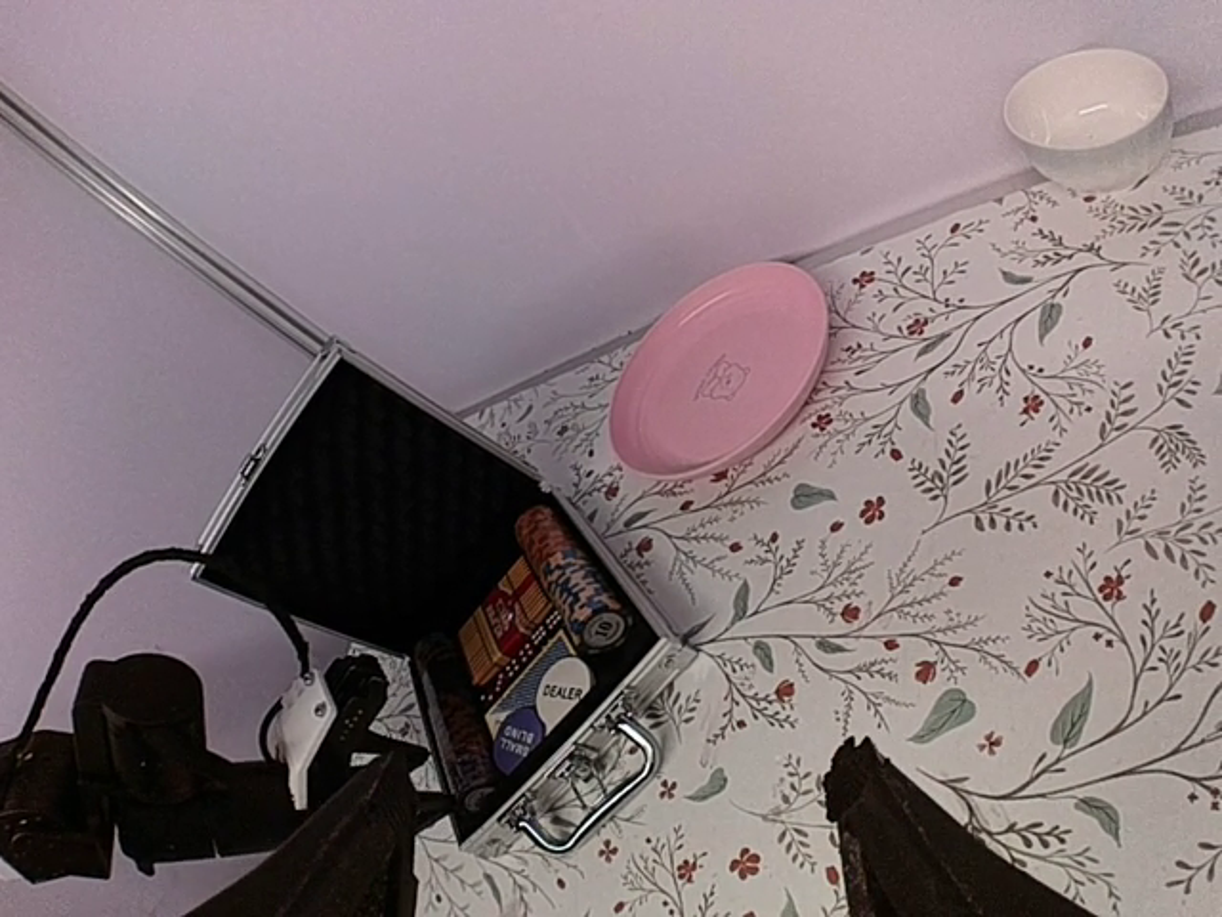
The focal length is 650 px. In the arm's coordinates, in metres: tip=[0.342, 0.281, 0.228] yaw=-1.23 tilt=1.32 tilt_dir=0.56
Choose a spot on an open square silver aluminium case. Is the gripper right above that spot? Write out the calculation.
Open square silver aluminium case: at (363, 497)
Where the gripper would land: (968, 856)
Offset right in the image: about -0.288 m
Offset up in the image: about 0.273 m
Image right, in the arm's axes = (cos(yaw), sin(yaw)) = (cos(-1.23), sin(-1.23)) = (0.334, -0.942)
Image up, in the arm's axes = (-sin(yaw), cos(yaw)) = (0.942, 0.334)
Move = offset right * image right + offset up * image up = -0.288 * (0.334, -0.942) + 0.273 * (0.942, 0.334) = (0.161, 0.362) m
Target = tip + move = (0.342, 0.281) + (0.161, 0.362) = (0.503, 0.643) m
Length of the move = sqrt(0.161^2 + 0.362^2) = 0.396 m
Lined up (within 0.02 m)? 0.396 >= 0.02, so no
